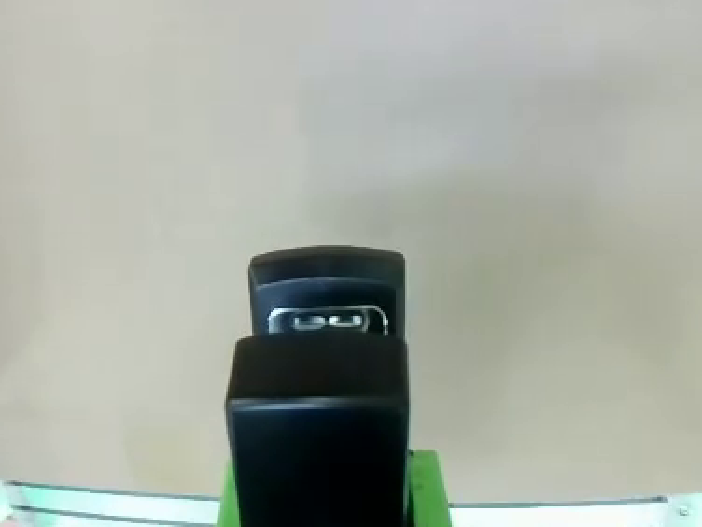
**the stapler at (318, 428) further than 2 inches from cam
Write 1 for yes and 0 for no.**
1

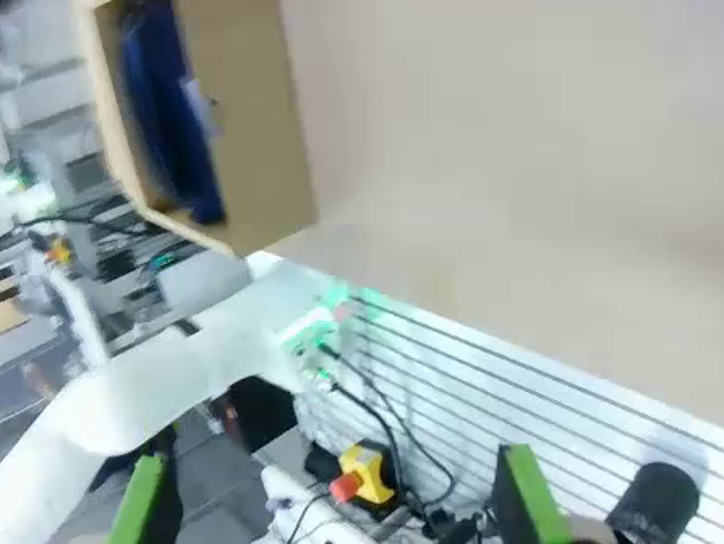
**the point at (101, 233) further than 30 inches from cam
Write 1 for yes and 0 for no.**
1

